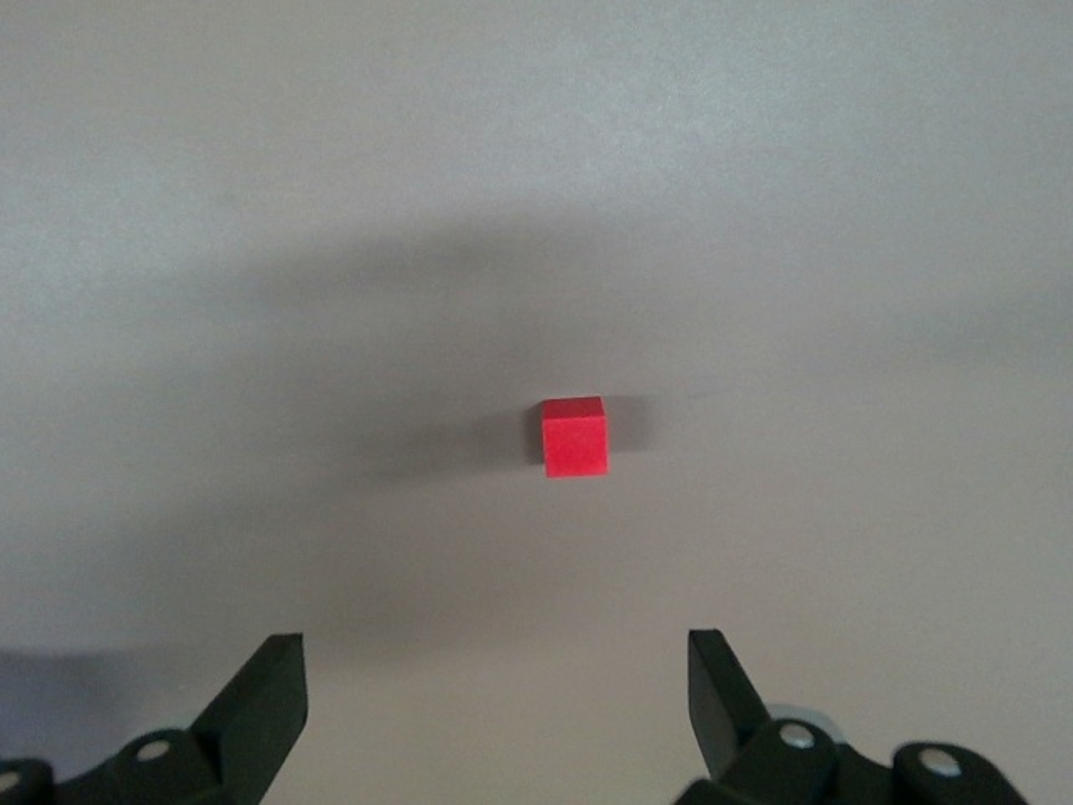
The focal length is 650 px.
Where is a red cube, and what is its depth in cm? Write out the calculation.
Pixel: (572, 423)
Edges: (573, 400), (577, 475)
Span in the image = √((577 − 573)² + (475 − 400)²) = 75 px
Real span ≈ 4.4 cm
Depth = focal length × real span ÷ span in the image = 650 × 4.4 ÷ 75 = 38.1 cm
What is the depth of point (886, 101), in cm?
33.2
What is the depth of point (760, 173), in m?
0.345
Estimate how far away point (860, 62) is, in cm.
32.6
